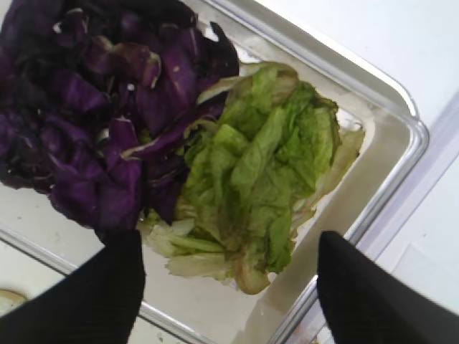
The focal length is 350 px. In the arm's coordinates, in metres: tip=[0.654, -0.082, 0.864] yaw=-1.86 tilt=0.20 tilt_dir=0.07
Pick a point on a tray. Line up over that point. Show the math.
Tray: pixel (199, 309)
Going straight down, the gripper lands at: (236, 221)
Offset right in the image ≈ -0.023 m
Offset up in the image ≈ -0.076 m
Image right, in the arm's axes = (cos(yaw), sin(yaw)) = (cos(-1.86), sin(-1.86)) = (-0.285, -0.958)
Image up, in the arm's axes = (-sin(yaw), cos(yaw)) = (0.958, -0.285)
Move = offset right × image right + offset up × image up = -0.023 × (-0.285, -0.958) + (-0.076) × (0.958, -0.285) = (-0.066, 0.044) m
Target = tip + move = (0.654, -0.082) + (-0.066, 0.044) = (0.588, -0.038) m
Length of the move = √((-0.066)² + 0.044²) = 0.079 m
Lined up before the move (within 0.02 m)? 0.079 ≥ 0.02, so no
